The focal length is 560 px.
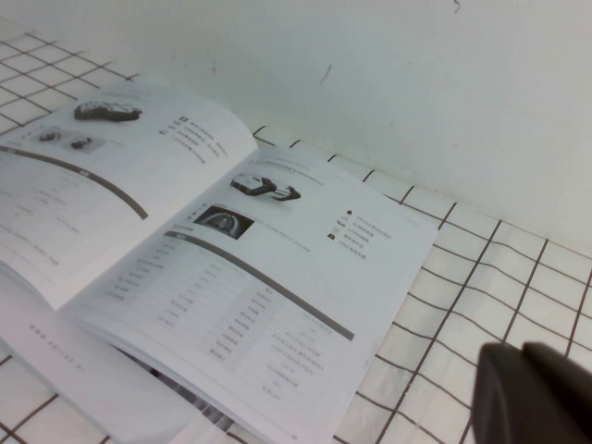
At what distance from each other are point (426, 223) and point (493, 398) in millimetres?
475

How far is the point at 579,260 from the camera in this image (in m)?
0.556

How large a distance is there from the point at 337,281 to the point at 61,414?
0.227 m

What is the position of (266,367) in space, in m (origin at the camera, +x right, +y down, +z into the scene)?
(-0.019, 0.094, 0.395)

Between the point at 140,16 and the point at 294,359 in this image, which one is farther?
the point at 140,16

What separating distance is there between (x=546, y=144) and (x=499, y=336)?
0.184 metres

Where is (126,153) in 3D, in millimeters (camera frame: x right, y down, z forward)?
(-152, -73, 509)

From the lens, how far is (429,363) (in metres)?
0.434

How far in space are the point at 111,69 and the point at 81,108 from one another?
0.499 feet

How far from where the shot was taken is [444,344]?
1.480ft

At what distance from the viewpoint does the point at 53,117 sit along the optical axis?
575mm

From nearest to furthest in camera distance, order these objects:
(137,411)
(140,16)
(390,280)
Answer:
(137,411) → (390,280) → (140,16)

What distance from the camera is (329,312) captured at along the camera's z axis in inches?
17.53

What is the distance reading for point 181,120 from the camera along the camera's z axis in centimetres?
56.1

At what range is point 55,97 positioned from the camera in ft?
2.119

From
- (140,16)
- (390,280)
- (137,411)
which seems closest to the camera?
(137,411)

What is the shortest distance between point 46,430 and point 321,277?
0.746 ft

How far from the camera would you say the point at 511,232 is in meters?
0.574

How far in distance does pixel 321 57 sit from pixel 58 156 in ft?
0.914

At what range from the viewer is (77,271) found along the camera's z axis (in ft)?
1.365

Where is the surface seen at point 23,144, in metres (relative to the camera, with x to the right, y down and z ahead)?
(-0.250, -0.083, 0.522)

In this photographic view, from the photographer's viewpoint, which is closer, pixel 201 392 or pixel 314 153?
pixel 201 392
